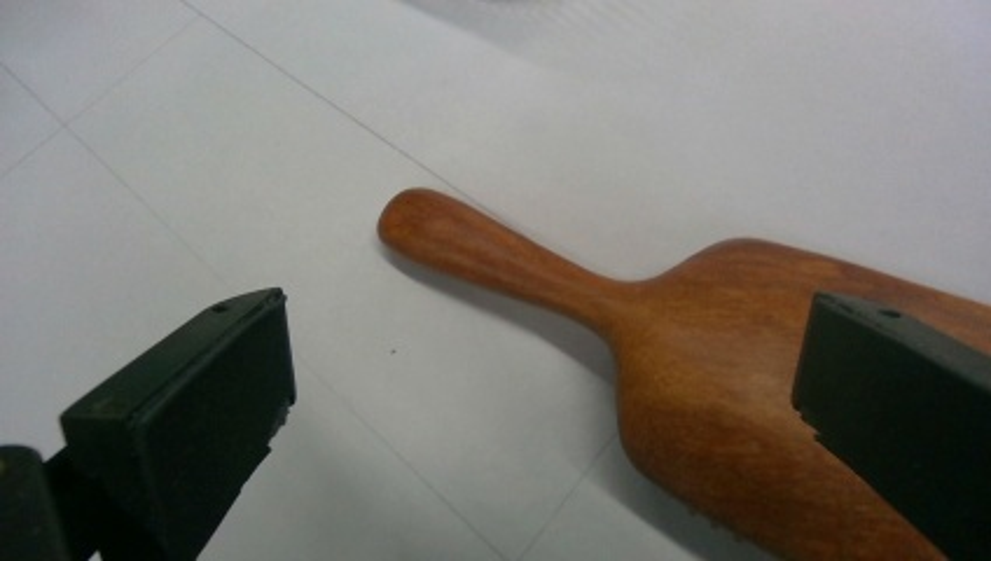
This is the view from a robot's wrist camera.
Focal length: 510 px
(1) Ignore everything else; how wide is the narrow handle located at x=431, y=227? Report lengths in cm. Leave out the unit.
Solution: 2.2
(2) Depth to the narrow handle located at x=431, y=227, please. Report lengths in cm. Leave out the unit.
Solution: 18.5
